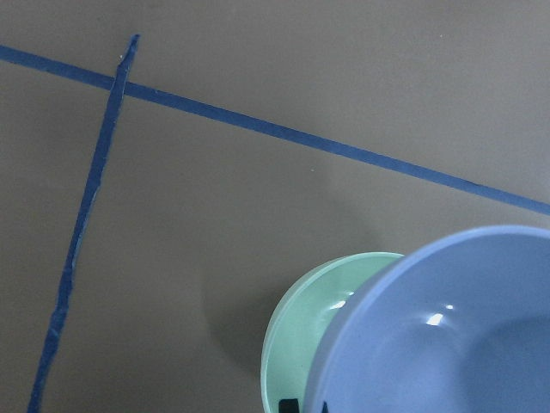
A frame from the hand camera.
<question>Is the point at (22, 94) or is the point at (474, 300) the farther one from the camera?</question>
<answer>the point at (22, 94)</answer>
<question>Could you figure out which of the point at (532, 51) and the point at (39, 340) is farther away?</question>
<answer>the point at (532, 51)</answer>
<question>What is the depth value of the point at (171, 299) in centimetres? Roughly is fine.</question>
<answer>around 29 cm</answer>
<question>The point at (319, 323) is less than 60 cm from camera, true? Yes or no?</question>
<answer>yes</answer>
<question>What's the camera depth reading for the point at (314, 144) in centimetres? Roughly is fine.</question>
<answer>around 31 cm</answer>
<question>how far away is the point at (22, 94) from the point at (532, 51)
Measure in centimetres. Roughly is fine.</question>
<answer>around 42 cm</answer>
